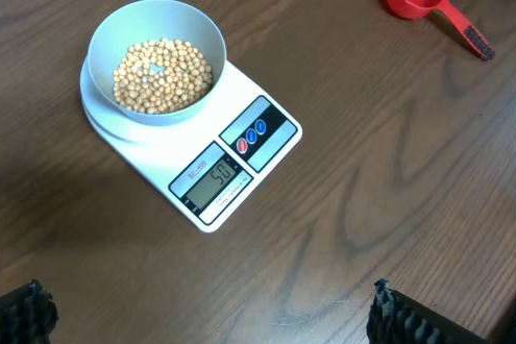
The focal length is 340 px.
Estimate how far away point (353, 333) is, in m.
0.32
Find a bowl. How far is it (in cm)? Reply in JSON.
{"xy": [150, 20], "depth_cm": 32.6}
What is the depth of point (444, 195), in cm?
36.4
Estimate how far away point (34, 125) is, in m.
0.36
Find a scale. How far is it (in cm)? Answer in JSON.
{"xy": [205, 157], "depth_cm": 33.8}
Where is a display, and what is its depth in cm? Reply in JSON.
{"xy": [219, 175], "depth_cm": 33.6}
